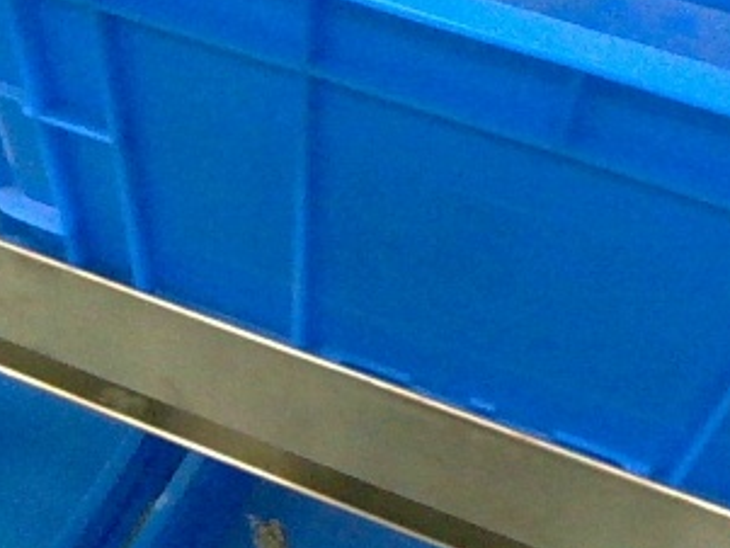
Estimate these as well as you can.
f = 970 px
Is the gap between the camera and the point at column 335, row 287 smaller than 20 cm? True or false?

false

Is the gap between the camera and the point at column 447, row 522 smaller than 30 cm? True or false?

false

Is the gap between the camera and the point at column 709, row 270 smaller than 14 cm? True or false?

false

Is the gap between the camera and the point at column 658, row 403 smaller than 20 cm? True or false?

false

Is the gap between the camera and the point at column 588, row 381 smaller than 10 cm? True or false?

false

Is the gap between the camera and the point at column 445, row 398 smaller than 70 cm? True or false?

true

